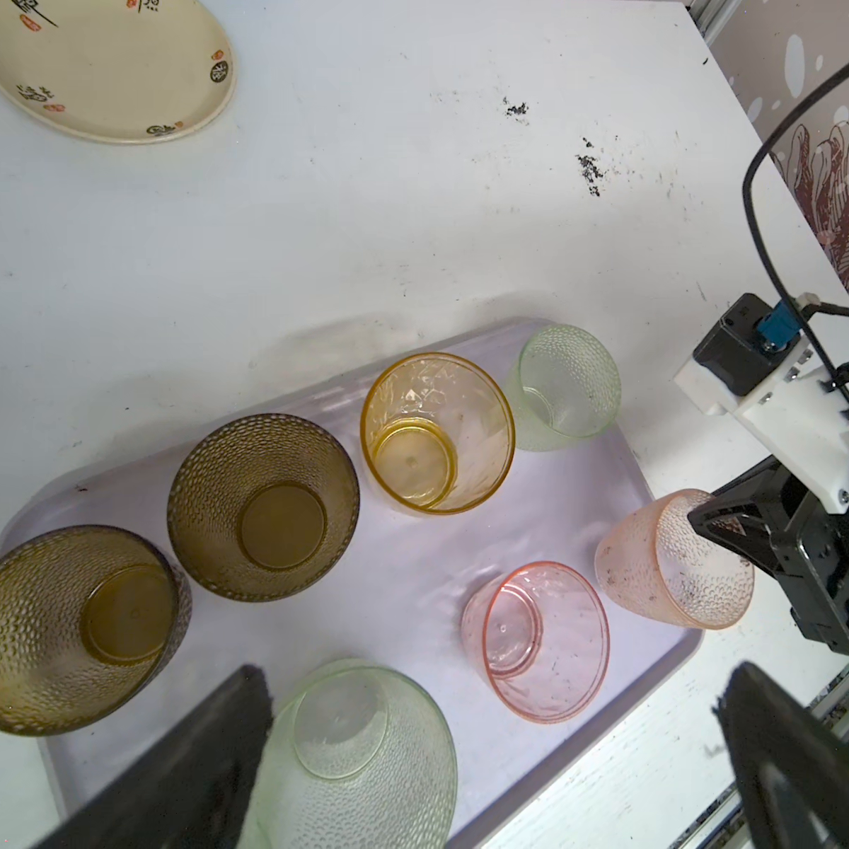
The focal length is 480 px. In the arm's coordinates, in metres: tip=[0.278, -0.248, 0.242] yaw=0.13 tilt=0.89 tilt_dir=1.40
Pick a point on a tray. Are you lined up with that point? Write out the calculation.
Tray: at (381, 608)
Spot straight below the gripper: (370, 635)
Offset right in the image ≈ 0.006 m
Offset up in the image ≈ 0.014 m
Image right, in the arm's axes = (cos(yaw), sin(yaw)) = (cos(0.13), sin(0.13)) = (0.992, 0.130)
Image up, in the arm's axes = (-sin(yaw), cos(yaw)) = (-0.130, 0.992)
Move = offset right × image right + offset up × image up = 0.006 × (0.992, 0.130) + 0.014 × (-0.130, 0.992) = (0.004, 0.015) m
Target = tip + move = (0.278, -0.248) + (0.004, 0.015) = (0.282, -0.233) m
Distance to move = √(0.004² + 0.015²) = 0.016 m
Lined up (within 0.02 m)? 0.016 < 0.02, so yes
